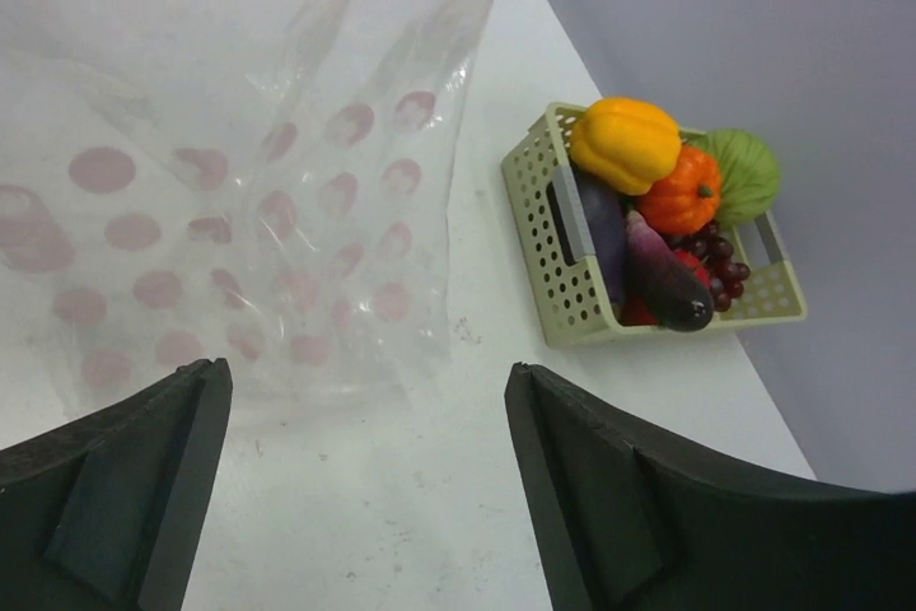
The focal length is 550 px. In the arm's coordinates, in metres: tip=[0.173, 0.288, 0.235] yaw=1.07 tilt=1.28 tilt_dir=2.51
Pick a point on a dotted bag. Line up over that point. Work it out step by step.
Dotted bag: at (224, 229)
Where the gripper would land: (219, 459)
Offset right in the image ~ -0.013 m
Offset up in the image ~ 0.159 m
Image right, in the arm's axes = (cos(yaw), sin(yaw)) = (cos(1.07), sin(1.07)) = (0.480, 0.877)
Image up, in the arm's axes = (-sin(yaw), cos(yaw)) = (-0.877, 0.480)
Move = offset right * image right + offset up * image up = -0.013 * (0.480, 0.877) + 0.159 * (-0.877, 0.480) = (-0.146, 0.065) m
Goal = tip + move = (0.173, 0.288) + (-0.146, 0.065) = (0.027, 0.353) m
Distance to move = sqrt((-0.146)**2 + 0.065**2) = 0.160 m
Lined up before moving (within 0.02 m)? 0.160 >= 0.02, so no
